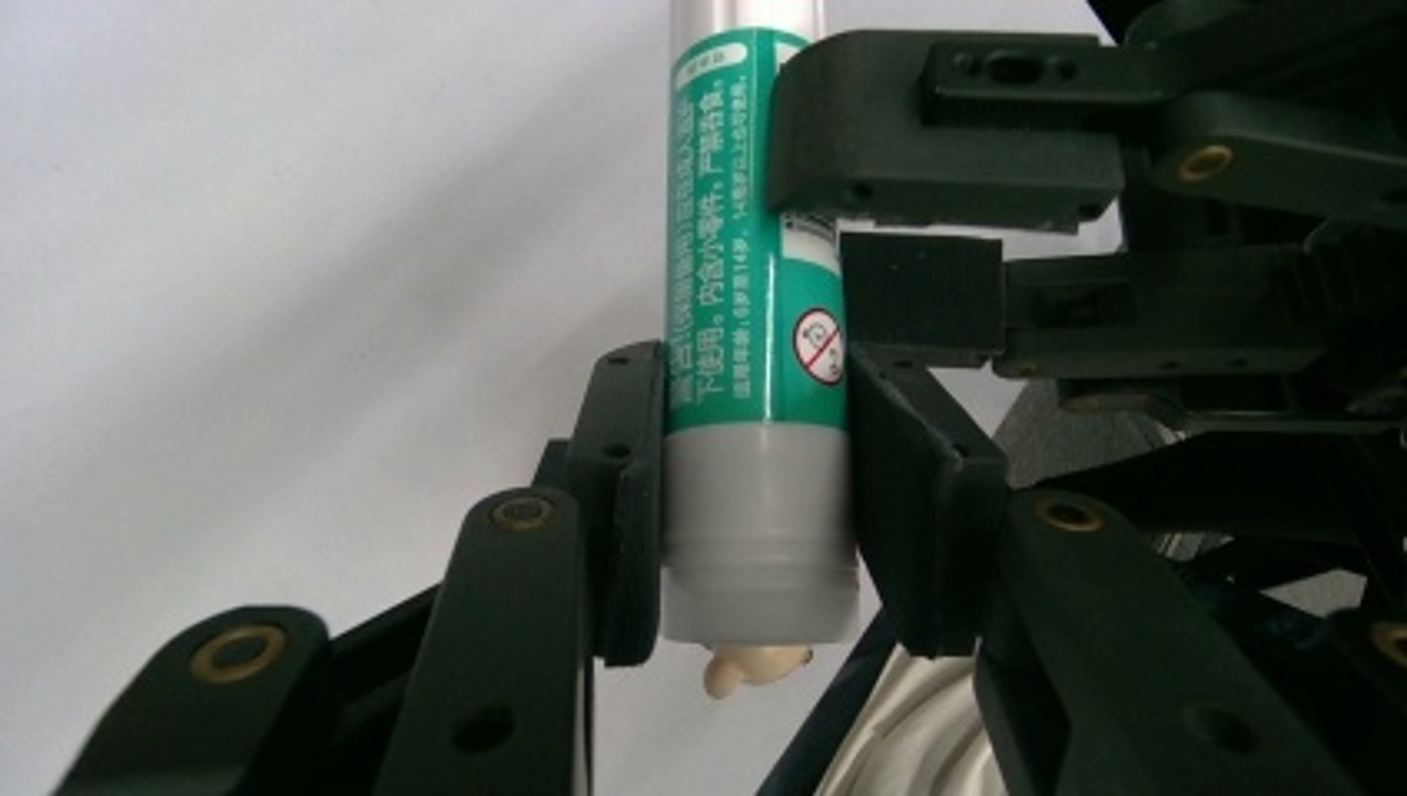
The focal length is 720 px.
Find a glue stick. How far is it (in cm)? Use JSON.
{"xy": [758, 548], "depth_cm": 7.7}
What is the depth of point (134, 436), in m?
0.205
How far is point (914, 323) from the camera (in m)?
0.126
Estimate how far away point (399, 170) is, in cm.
24.3
